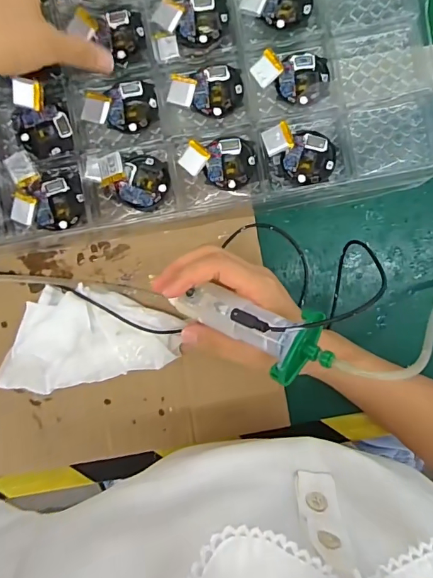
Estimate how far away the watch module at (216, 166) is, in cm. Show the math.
Opposite edges: (177, 163), (256, 163)
Real size ≈ 6.3 cm
Apparent size = 256 - 177 = 79 px
Focal length ≈ 430 px
Depth = focal length × real size / apparent size = 430 × 6.3 / 79 = 34.3 cm
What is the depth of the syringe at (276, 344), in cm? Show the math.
Opposite edges: (208, 283), (327, 368)
Real size ≈ 9.6 cm
Apparent size = √((327 - 208)² + (368 - 283)²) = 146 px
Depth = focal length × real size / apparent size = 430 × 9.6 / 146 = 28.3 cm
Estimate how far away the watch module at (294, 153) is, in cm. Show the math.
Opposite edges: (265, 151), (337, 151)
Real size ≈ 5.8 cm
Apparent size = 337 - 265 = 72 px
Depth = focal length × real size / apparent size = 430 × 5.8 / 72 = 34.6 cm
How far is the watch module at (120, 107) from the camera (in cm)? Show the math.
Opposite edges: (82, 107), (158, 107)
Real size ≈ 6.1 cm
Apparent size = 158 - 82 = 76 px
Depth = focal length × real size / apparent size = 430 × 6.1 / 76 = 34.5 cm
